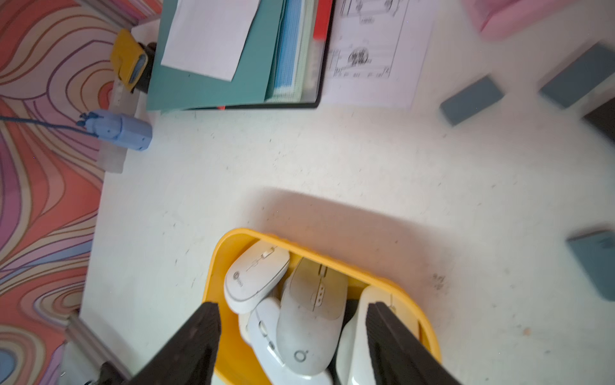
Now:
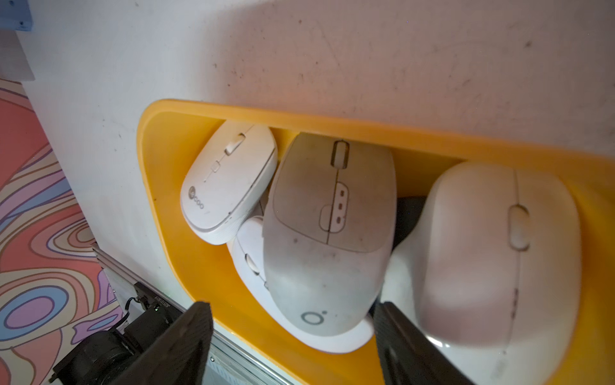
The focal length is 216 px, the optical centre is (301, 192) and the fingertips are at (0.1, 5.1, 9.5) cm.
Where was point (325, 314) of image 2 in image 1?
[307, 353]
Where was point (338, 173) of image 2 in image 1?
[321, 278]
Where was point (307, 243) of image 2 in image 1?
[303, 309]
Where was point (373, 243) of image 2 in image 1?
[334, 315]
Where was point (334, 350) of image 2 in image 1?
out of view
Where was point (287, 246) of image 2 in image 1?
[294, 309]
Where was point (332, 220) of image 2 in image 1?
[316, 300]
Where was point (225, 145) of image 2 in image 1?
[262, 252]
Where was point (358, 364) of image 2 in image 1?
out of view
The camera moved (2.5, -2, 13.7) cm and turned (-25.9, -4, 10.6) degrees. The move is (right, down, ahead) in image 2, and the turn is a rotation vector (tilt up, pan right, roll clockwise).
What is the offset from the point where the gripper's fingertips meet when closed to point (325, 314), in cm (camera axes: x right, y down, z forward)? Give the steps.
In image 1: (307, 353)
Lens distortion: small, but non-square pixels can throw off triangulation
Estimated depth ≈ 10.1 cm
Right of the camera ≈ 1.2 cm
Down from the camera ≈ 5.3 cm
From the fingertips = (right, down, depth) − fingertips = (1.2, 5.3, 10.1) − (0.1, 5.1, 9.5) = (1.1, 0.2, 0.6) cm
Would the fingertips close on that exact spot? yes
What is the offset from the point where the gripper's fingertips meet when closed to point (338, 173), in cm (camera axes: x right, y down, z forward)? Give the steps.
In image 1: (321, 278)
Lens distortion: small
With the camera's turn undone = (321, 278) rotated by (25.9, 4, -10.6) degrees = (341, 171)
Shift in x = 341 − 338 = 3 px, too small to triangulate
Estimated depth ≈ 10.3 cm
Right of the camera = (x − centre x) × depth / focal length = (338 − 301) × 10.3 / 216 = 1.8 cm
Down from the camera = (y − centre y) × depth / focal length = (173 − 192) × 10.3 / 216 = -0.9 cm
From the fingertips = (right, down, depth) − fingertips = (1.8, -0.9, 10.3) − (0.1, 5.1, 9.5) = (1.7, -6.0, 0.8) cm
Would the fingertips close on that exact spot? no
